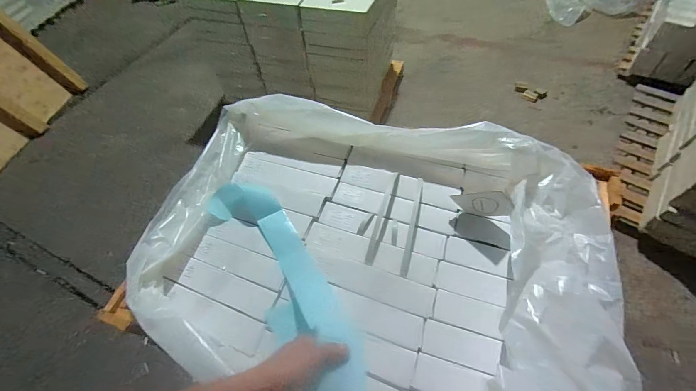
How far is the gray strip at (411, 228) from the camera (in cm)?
73.2
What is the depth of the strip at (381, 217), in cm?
74.9
